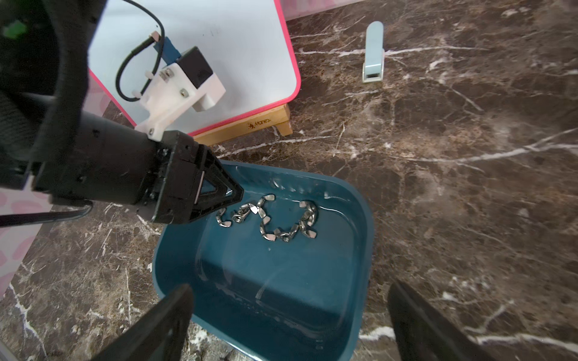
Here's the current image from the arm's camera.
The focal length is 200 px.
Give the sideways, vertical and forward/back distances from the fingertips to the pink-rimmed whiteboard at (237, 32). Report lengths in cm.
6.0 cm to the left, 12.9 cm up, 22.6 cm forward
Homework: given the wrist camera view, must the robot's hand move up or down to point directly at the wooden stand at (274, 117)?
Up
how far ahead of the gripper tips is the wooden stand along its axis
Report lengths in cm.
22.3 cm
